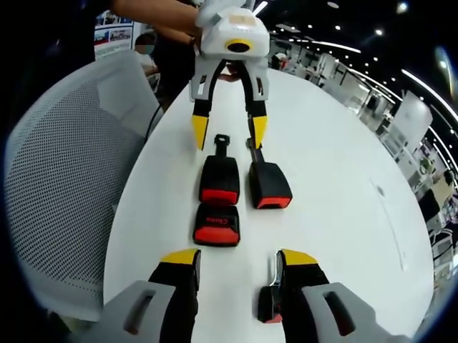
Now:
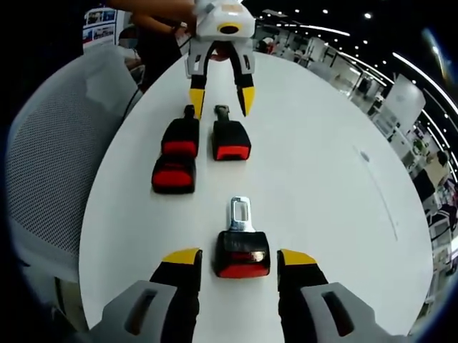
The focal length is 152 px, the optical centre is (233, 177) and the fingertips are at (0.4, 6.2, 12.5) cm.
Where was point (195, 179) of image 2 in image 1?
[239, 233]
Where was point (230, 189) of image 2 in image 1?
[271, 241]
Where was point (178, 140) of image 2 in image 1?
[218, 188]
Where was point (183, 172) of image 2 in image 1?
[228, 229]
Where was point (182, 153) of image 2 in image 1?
[222, 202]
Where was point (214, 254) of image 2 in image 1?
[256, 303]
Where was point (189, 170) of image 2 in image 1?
[233, 225]
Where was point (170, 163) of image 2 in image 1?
[212, 218]
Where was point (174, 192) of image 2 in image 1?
[217, 245]
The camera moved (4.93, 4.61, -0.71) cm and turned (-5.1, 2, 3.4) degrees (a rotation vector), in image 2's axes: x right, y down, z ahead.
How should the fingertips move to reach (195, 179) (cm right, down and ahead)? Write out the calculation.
Same point in image 1: (239, 233)
Lens distortion: small
Corrected for the turn = (239, 233) rotated by (5.1, -2, -3.4) degrees = (236, 218)
Shift in x = 236 - 195 = 41 px
Pixels from centre = 236 - 233 = 3 px
Depth = (focal length * move right - pixels from centre * move ahead) / shift = (152 * 4.93 - 3 * (-0.71)) / 41 = (749.36 - (-2.13)) / 41 = 751.49 / 41 = 18.3 cm
Right of the camera = (x - centre x) * depth / focal length = (195 - 233) * 18.3 / 152 = -4.6 cm
Down from the camera = (y - centre y) * depth / focal length = (179 - 177) * 18.3 / 152 = 0.2 cm
Offset = (right, down, depth) - fingertips = (-4.6, 0.2, 18.3) - (0.4, 6.2, 12.5) = (-5.0, -6.0, 5.8) cm
If I closed now, would that point be between the fingertips? no
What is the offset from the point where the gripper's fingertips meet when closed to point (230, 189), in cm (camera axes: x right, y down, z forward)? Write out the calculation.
Same point in image 1: (271, 241)
Lens distortion: too large to triangulate
Estimated depth ~ 19.3 cm
Right of the camera = (x - centre x) * depth / focal length = (230 - 233) * 19.3 / 152 = -0.4 cm
Down from the camera = (y - centre y) * depth / focal length = (189 - 177) * 19.3 / 152 = 1.5 cm
Offset = (right, down, depth) - fingertips = (-0.4, 1.5, 19.3) - (0.4, 6.2, 12.5) = (-0.8, -4.7, 6.8) cm
If I closed now, would that point be between the fingertips? no
